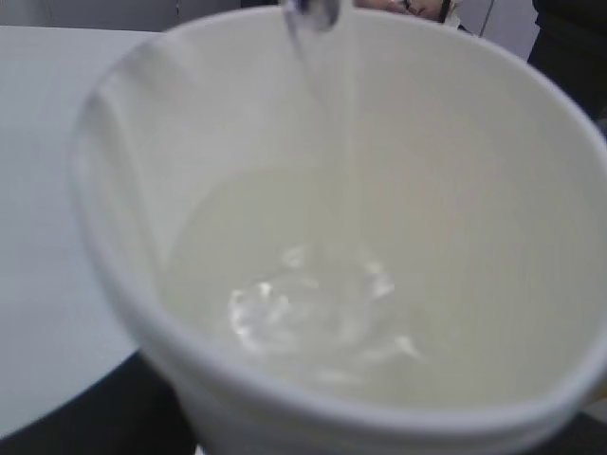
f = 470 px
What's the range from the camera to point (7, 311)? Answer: It's about 26.8cm away.
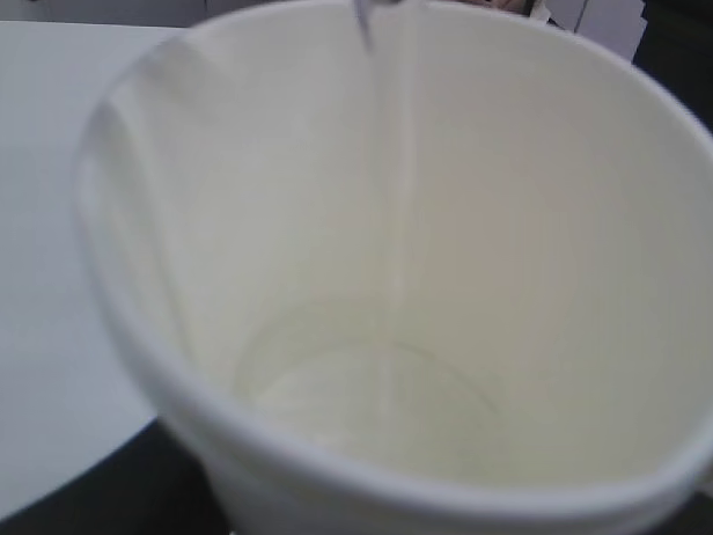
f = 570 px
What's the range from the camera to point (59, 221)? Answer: It's about 35.2cm away.
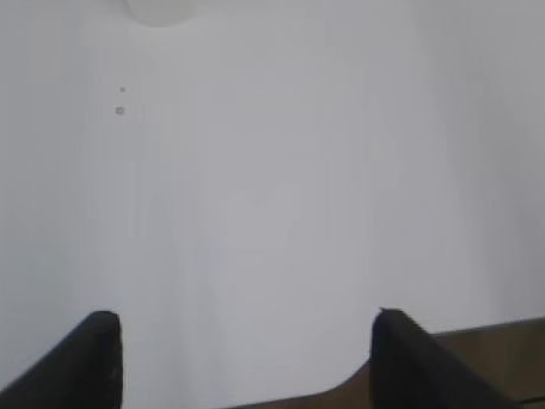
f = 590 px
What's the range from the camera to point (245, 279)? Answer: It's about 38.2cm away.
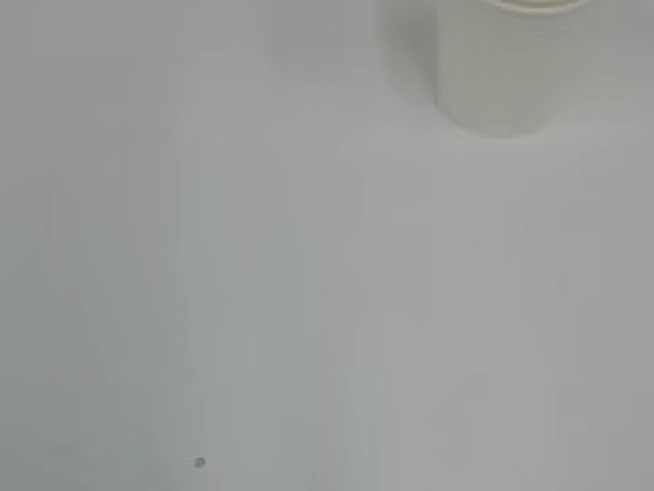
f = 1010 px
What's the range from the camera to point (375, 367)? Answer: It's about 37.6cm away.
